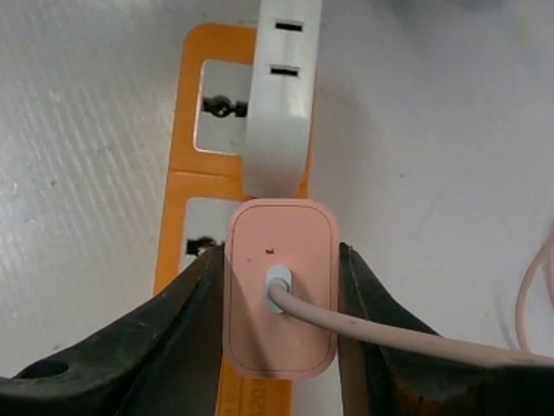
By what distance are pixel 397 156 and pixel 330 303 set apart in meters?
0.12

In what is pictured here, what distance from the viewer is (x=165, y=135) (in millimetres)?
229

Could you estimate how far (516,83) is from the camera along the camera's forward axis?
0.26 m

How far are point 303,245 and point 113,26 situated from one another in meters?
0.14

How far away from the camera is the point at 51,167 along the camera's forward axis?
0.22 metres

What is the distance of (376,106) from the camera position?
245 mm

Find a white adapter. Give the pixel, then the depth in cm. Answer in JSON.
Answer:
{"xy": [287, 73], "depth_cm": 16.0}

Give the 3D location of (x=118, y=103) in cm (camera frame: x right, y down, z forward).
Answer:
(-6.2, -4.1, 22.8)

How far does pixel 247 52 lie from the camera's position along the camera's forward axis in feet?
0.69

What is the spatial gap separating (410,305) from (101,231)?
12.4 centimetres

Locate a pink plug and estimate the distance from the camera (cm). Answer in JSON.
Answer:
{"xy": [284, 277], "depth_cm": 12.1}

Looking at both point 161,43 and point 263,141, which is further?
point 161,43

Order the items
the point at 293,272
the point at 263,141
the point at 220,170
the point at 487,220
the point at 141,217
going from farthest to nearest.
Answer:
the point at 487,220 > the point at 141,217 > the point at 220,170 > the point at 263,141 > the point at 293,272

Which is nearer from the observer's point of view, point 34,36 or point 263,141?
point 263,141

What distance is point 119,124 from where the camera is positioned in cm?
22.7

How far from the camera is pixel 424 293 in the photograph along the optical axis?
0.776ft

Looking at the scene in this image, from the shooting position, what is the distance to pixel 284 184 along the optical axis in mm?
173

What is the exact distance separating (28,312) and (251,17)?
0.471 ft

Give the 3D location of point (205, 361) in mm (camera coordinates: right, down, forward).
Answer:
(-10, 21, 80)
